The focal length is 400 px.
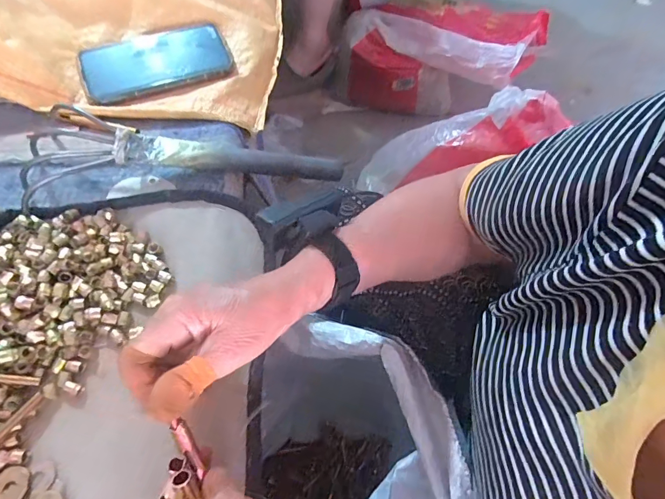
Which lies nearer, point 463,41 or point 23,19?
point 23,19

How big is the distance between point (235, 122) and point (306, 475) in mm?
575

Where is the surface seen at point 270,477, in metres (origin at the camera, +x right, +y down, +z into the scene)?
(-0.101, 0.374, 0.664)

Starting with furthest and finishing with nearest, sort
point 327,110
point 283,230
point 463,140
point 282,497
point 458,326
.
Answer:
point 327,110 > point 463,140 > point 282,497 > point 458,326 > point 283,230

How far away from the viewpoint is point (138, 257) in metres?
0.354

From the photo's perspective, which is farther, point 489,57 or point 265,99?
point 489,57

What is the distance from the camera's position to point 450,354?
418 mm

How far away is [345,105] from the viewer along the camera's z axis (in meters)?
1.194

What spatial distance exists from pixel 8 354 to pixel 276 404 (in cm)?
46.3

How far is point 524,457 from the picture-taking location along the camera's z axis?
0.264 meters

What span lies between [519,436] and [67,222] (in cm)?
40.0

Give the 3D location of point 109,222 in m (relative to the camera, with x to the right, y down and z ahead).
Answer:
(-0.198, -0.024, 0.359)

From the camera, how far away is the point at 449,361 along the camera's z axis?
418 mm

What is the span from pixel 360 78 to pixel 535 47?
21.32 inches

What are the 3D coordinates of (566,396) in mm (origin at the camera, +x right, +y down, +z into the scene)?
(140, 88, 242)

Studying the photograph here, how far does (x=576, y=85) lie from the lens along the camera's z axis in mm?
1406

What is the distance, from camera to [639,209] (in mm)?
213

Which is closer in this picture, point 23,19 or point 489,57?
point 23,19

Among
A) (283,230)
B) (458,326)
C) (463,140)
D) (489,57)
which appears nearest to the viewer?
(283,230)

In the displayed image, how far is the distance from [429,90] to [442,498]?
3.312ft

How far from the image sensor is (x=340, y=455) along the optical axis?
2.306ft

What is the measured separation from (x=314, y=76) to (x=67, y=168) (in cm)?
83.3

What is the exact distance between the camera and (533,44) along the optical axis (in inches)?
47.16
